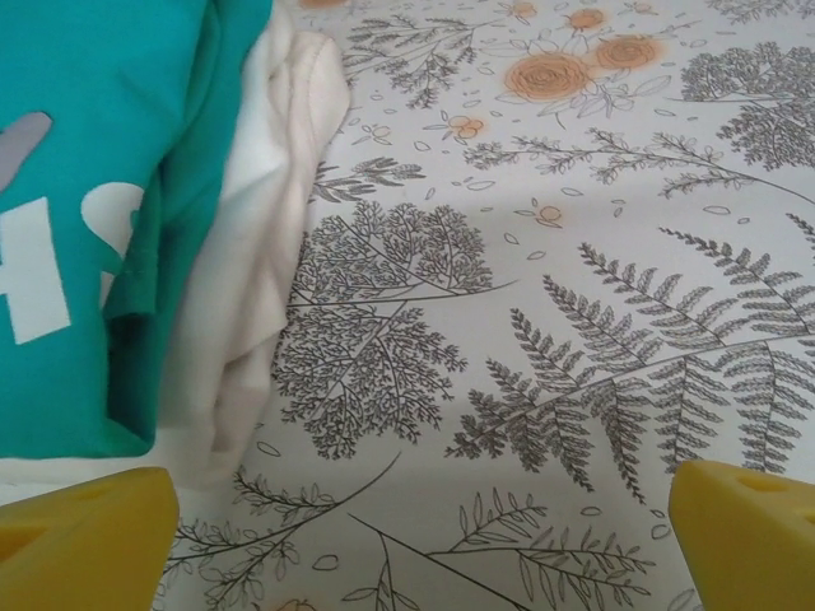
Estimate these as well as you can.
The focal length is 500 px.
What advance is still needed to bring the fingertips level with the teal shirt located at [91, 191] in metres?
Roughly 0.038 meters

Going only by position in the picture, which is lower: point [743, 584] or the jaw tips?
Point [743, 584]

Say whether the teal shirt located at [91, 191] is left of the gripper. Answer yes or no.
Yes

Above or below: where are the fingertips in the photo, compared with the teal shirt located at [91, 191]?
Below

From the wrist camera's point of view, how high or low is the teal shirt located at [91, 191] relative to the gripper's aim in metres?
Up 0.048 meters

